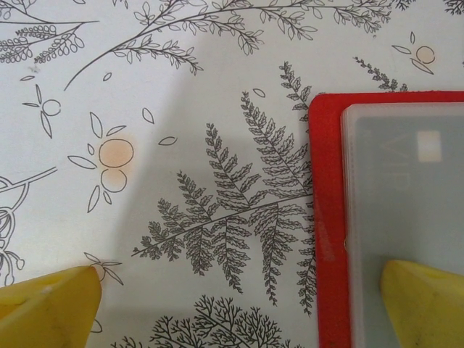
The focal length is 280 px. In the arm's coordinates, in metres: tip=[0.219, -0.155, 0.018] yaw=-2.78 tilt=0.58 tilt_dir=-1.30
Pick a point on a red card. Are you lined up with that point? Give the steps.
Red card: at (328, 106)
Going straight down, the gripper lands at: (238, 273)
Gap right in the picture ≈ 0.034 m
Gap up in the picture ≈ 0.060 m
Picture right, in the arm's axes = (cos(yaw), sin(yaw)) = (cos(-2.78), sin(-2.78)) = (-0.935, -0.354)
Picture up, in the arm's axes = (-sin(yaw), cos(yaw)) = (0.354, -0.935)
Move = gap right × picture right + gap up × picture up = 0.034 × (-0.935, -0.354) + 0.060 × (0.354, -0.935) = (-0.011, -0.068) m
Goal = tip + move = (0.219, -0.155) + (-0.011, -0.068) = (0.208, -0.223) m
Distance to move = √((-0.011)² + (-0.068)²) = 0.069 m
Lined up (within 0.02 m)? 0.069 ≥ 0.02, so no
